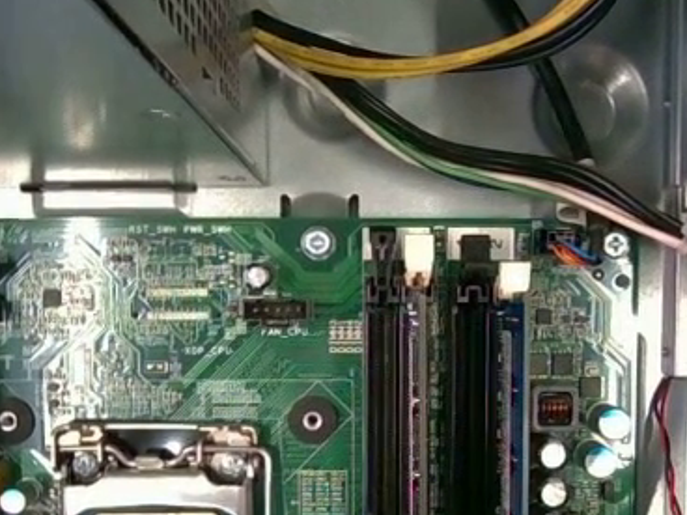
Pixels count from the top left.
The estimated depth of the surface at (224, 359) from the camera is 0.18 m.
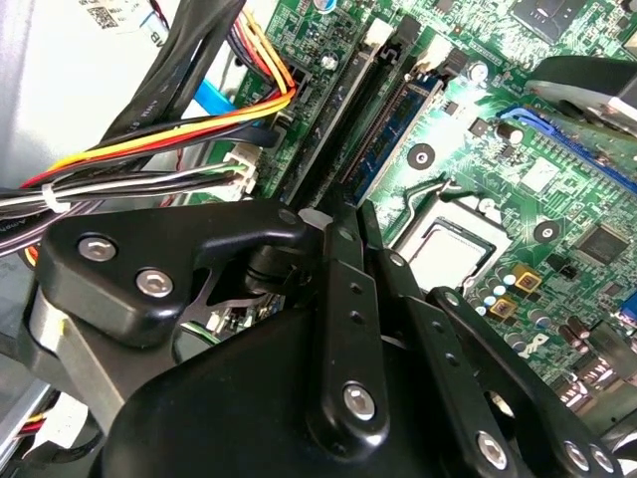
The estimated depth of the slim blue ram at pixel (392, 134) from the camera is 0.15 m.
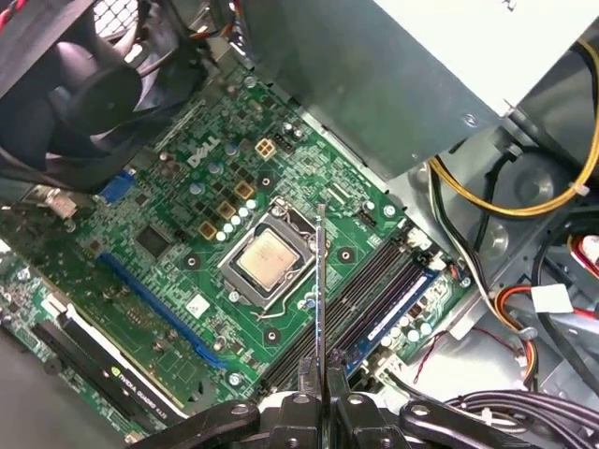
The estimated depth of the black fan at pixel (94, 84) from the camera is 0.14 m.
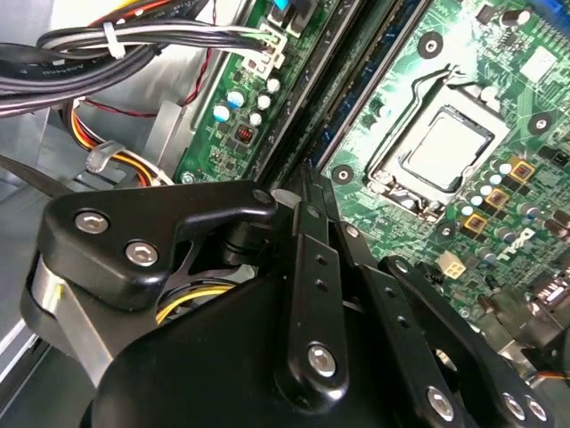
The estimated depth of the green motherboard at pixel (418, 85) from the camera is 0.17 m.
